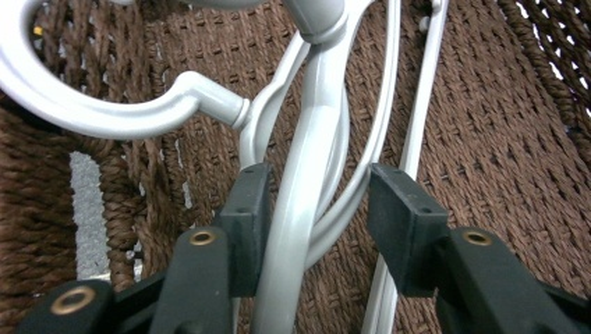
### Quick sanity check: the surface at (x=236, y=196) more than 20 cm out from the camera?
nope

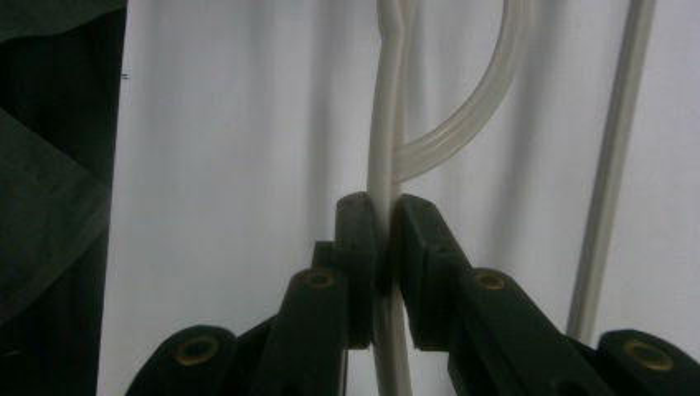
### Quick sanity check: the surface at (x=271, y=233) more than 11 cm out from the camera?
yep

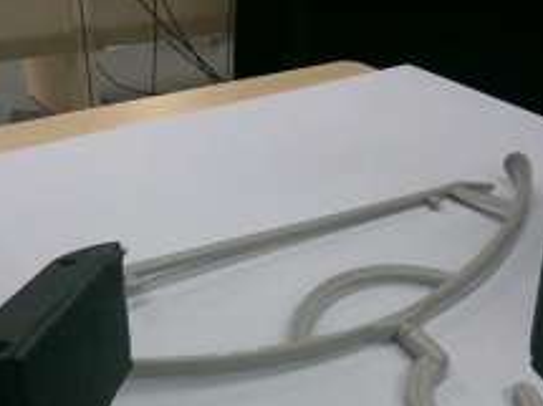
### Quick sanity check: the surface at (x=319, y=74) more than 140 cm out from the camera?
nope

